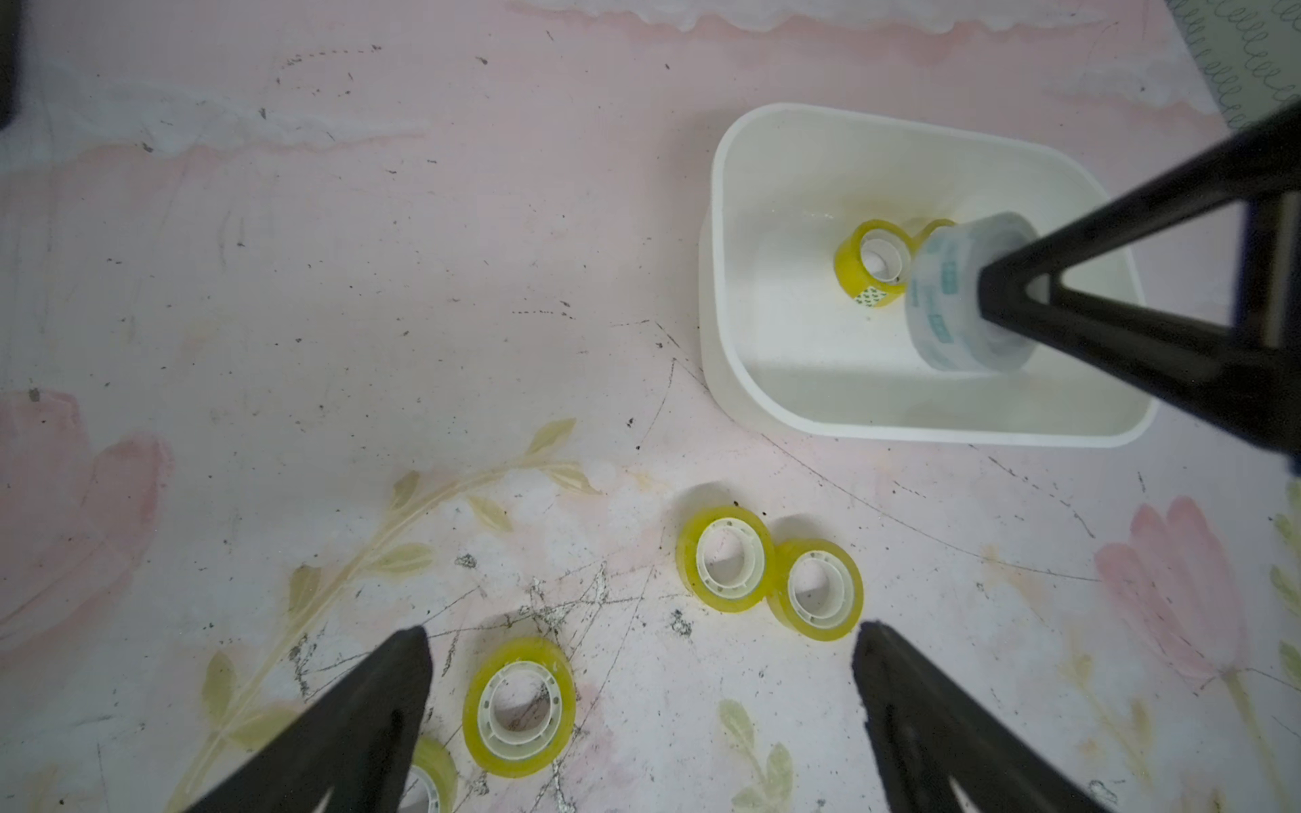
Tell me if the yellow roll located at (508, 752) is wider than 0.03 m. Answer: yes
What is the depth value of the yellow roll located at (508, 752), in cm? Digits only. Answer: 19.5
